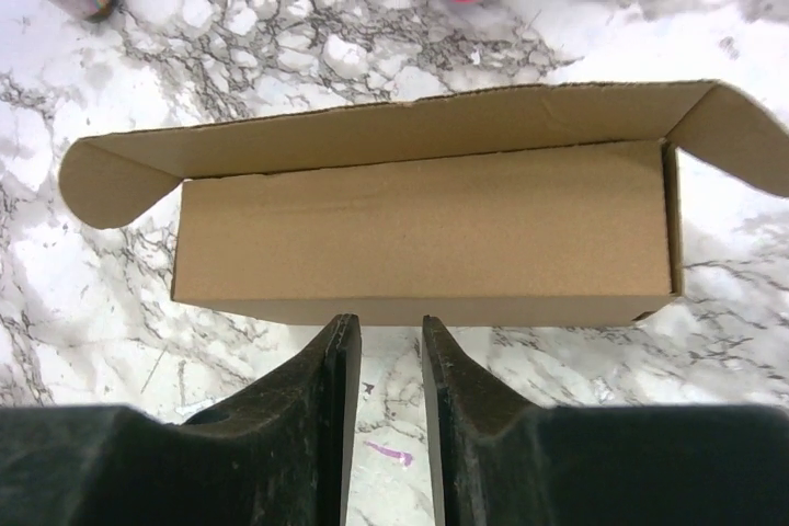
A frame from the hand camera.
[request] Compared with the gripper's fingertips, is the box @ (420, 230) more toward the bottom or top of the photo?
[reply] top
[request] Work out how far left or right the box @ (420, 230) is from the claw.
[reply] 1.0 cm to the right
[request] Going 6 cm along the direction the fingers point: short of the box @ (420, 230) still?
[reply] nope
